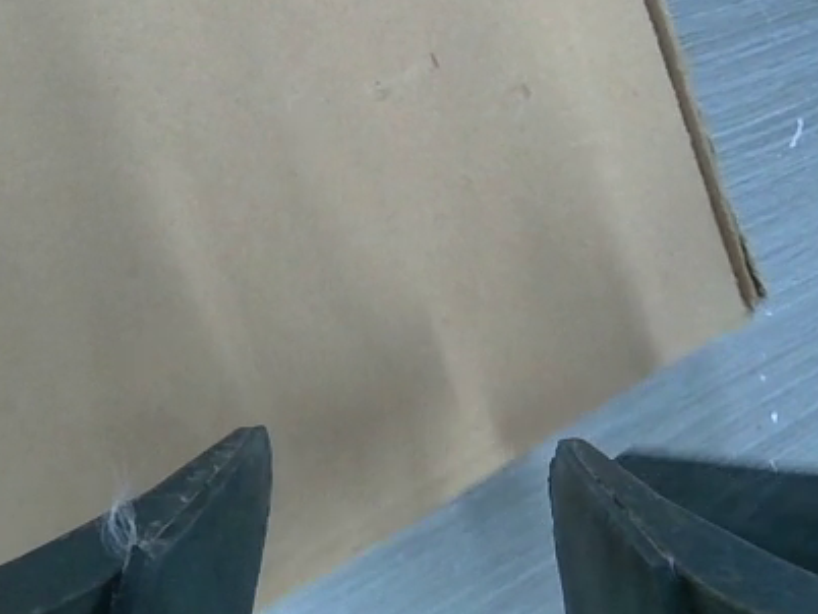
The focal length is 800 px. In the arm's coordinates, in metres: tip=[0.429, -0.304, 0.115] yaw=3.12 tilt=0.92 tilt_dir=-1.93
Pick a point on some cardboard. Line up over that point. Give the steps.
Cardboard: pixel (161, 153)
Spot straight below the gripper: (350, 421)
Error right in the image ≈ -0.039 m
Error up in the image ≈ 0.056 m
Image right, in the arm's axes = (cos(yaw), sin(yaw)) = (cos(3.12), sin(3.12)) = (-1.000, 0.022)
Image up, in the arm's axes = (-sin(yaw), cos(yaw)) = (-0.022, -1.000)
Move = error right × image right + error up × image up = -0.039 × (-1.000, 0.022) + 0.056 × (-0.022, -1.000) = (0.038, -0.057) m
Target = tip + move = (0.429, -0.304) + (0.038, -0.057) = (0.467, -0.361) m
Distance to move = √(0.038² + (-0.057)²) = 0.069 m
Already lined up (within 0.02 m)? 0.069 ≥ 0.02, so no
